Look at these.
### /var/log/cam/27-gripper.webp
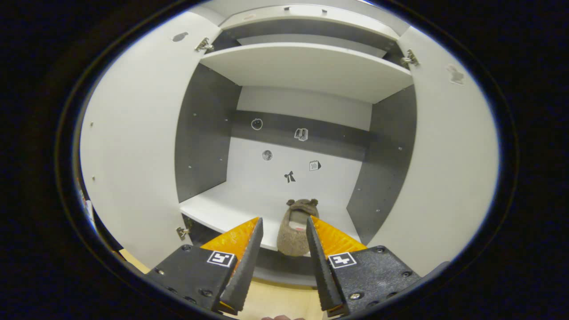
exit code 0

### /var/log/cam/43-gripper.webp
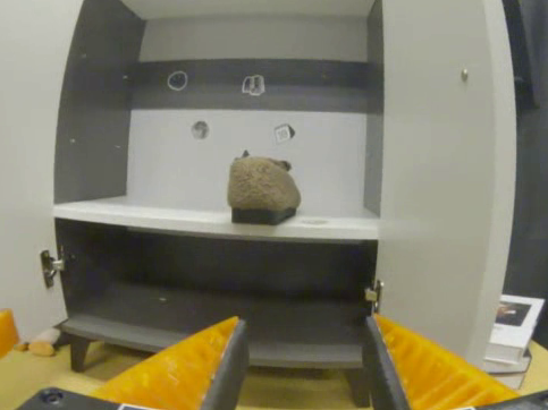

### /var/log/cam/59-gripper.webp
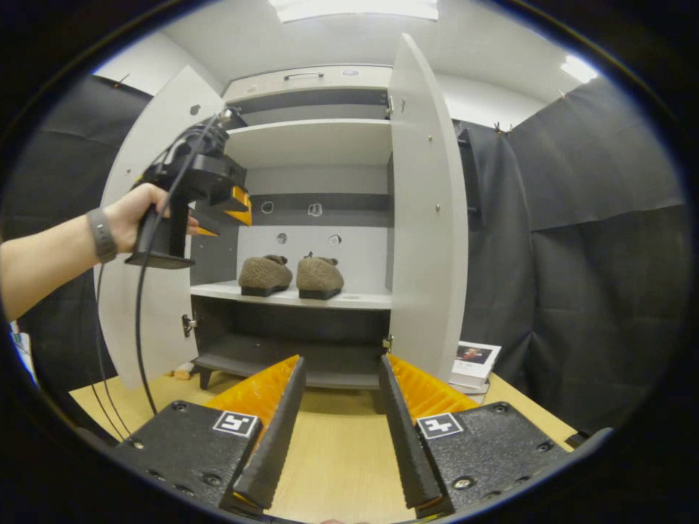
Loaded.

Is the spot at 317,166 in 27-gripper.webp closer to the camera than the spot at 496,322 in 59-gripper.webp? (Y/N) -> Y
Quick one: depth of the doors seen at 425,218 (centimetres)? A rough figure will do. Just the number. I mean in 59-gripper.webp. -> 26
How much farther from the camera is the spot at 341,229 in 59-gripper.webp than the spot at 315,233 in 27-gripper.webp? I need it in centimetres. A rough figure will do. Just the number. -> 60
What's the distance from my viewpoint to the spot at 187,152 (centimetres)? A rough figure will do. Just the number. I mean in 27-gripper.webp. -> 30
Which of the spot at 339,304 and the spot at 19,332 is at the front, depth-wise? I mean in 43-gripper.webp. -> spot at 19,332
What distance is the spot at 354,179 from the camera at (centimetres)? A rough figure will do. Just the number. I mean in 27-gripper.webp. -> 45
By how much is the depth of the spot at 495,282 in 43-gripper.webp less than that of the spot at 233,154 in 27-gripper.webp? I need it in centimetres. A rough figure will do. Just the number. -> 35
